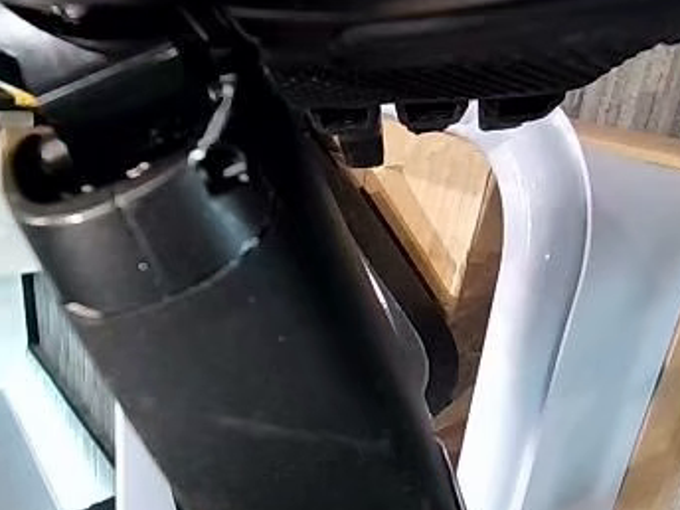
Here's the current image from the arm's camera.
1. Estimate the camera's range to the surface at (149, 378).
3 inches
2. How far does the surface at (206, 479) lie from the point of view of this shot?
3 inches
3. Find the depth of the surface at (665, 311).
18 inches
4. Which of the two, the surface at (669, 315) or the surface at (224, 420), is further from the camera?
The surface at (669, 315)
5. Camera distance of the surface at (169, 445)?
3 inches
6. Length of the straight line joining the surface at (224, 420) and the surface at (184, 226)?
1 inch
